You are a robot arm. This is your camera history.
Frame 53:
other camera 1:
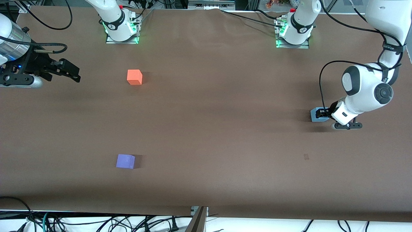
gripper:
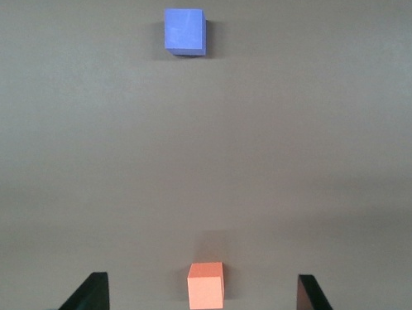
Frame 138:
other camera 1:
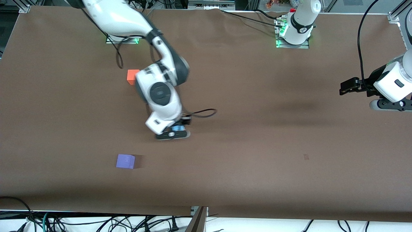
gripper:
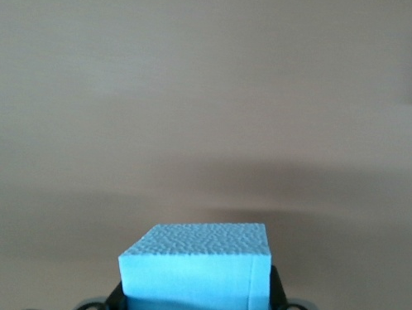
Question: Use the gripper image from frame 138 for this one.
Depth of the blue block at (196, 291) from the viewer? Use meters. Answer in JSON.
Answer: {"result_m": 0.122}

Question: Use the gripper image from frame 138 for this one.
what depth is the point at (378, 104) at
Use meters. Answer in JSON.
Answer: {"result_m": 0.264}

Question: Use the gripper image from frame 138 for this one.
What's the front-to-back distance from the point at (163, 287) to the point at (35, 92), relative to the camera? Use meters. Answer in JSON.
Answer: {"result_m": 0.149}

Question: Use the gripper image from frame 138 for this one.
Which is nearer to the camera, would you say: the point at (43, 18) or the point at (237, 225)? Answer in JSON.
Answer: {"result": "point at (237, 225)"}

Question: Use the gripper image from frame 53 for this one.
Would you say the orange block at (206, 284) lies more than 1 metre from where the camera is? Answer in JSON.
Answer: {"result": false}

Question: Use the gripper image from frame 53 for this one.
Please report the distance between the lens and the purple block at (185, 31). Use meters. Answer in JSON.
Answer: {"result_m": 0.504}

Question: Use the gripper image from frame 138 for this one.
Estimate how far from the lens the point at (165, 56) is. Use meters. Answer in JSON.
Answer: {"result_m": 0.265}

